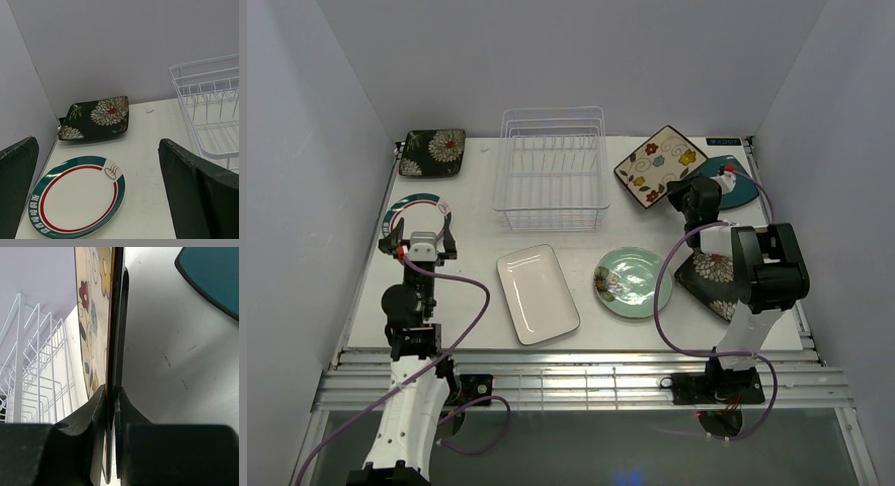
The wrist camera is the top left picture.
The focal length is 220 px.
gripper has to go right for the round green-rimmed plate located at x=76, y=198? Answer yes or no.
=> no
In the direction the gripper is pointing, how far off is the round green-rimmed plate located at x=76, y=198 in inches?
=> About 2.9 in along the axis.
